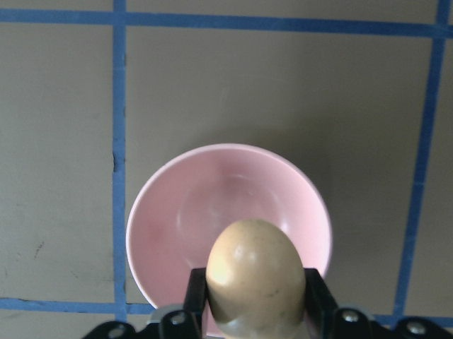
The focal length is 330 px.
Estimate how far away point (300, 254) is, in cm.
23.9
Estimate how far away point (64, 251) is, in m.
0.28
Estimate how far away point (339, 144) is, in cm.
25.6
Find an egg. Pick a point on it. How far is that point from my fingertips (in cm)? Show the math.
Where the fingertips would meet: pixel (253, 287), depth ≈ 16.0 cm
Egg: pixel (255, 275), depth ≈ 11.9 cm
Forward = object depth - fingertip depth = 11.9 - 16.0 = -4.1 cm
Right of the fingertips ≈ -0.2 cm
Down from the fingertips ≈ -2.0 cm
Total distance = √(forward² + right² + down²) = √((-4.1)² + (-0.2)² + (-2.0)²) = 4.6 cm
